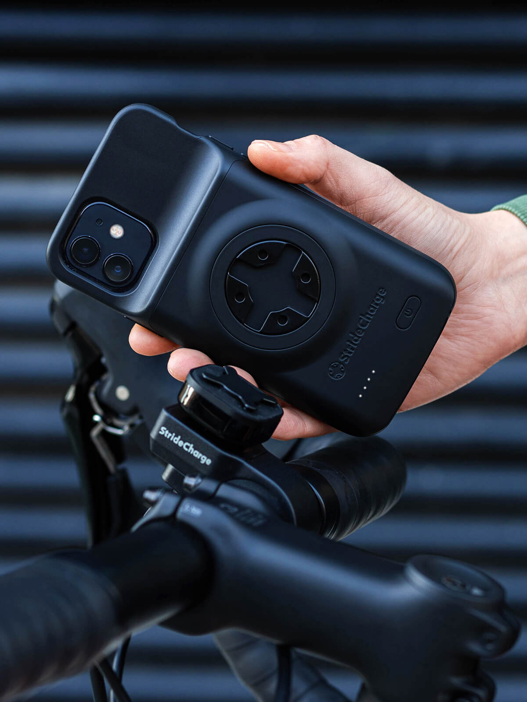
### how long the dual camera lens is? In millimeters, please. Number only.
27

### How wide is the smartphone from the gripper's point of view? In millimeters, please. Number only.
75

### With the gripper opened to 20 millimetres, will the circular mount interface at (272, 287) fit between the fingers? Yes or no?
no

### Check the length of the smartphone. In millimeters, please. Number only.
155

